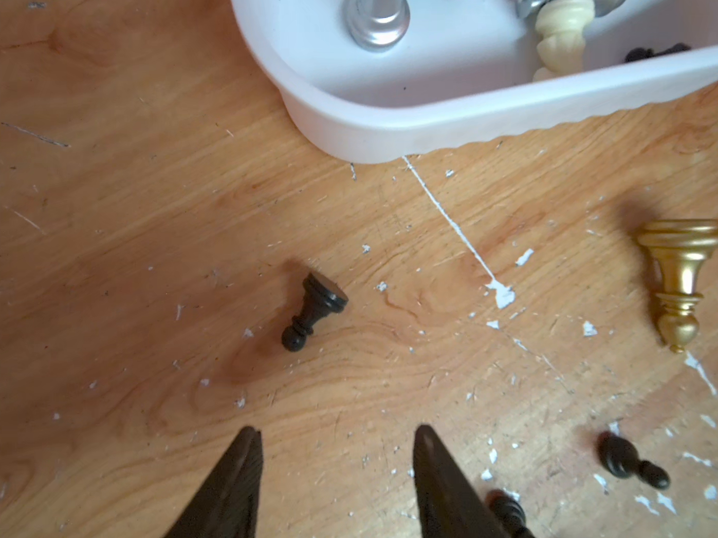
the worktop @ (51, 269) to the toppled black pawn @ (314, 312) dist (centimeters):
12.1
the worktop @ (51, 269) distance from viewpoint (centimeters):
14.7
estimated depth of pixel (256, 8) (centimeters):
10.2
